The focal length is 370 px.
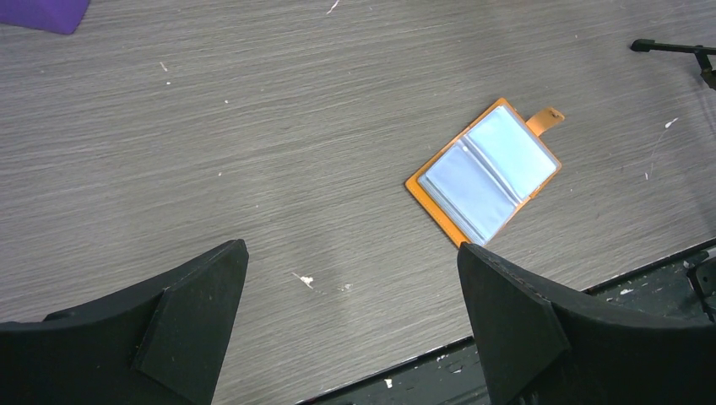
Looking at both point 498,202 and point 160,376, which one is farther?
point 498,202

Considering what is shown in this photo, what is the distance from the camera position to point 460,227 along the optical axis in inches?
14.44

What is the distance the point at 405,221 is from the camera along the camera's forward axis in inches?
14.47

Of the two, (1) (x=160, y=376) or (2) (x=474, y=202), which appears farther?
(2) (x=474, y=202)

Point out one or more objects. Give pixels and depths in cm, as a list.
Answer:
- card holder [485, 173]: 38.1 cm

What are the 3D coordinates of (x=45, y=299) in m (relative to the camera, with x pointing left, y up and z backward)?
(0.255, -0.079, -0.294)

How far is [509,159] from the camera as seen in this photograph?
388 mm

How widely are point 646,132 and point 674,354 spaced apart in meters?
0.525

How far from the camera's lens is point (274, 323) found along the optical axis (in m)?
0.325

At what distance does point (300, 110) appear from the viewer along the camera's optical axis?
36.7cm

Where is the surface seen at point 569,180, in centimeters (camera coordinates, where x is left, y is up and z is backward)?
(-24.2, 2.5, -41.5)

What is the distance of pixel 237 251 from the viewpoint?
0.137 meters

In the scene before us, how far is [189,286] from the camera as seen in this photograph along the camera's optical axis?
0.320 feet

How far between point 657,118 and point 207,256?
56.3 cm

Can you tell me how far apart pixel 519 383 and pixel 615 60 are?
52.3 cm

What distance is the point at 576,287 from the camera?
391mm

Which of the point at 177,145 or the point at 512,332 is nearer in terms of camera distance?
the point at 512,332

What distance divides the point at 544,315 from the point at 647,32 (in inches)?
23.19
